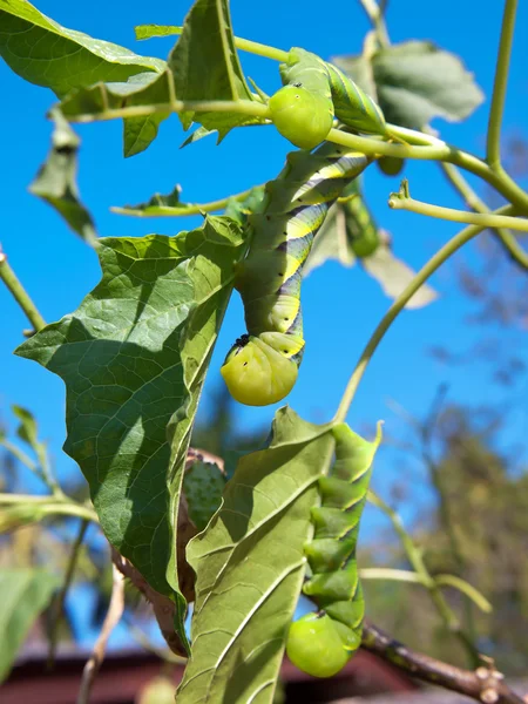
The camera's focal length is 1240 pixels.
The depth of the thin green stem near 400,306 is 41.3 centimeters.
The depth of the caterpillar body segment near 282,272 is 36.5 centimeters.
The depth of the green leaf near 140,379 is 33.9 centimeters.
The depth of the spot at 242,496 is 36.0 centimeters.
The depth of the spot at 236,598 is 35.7 centimeters.
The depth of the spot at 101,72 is 35.9 centimeters.
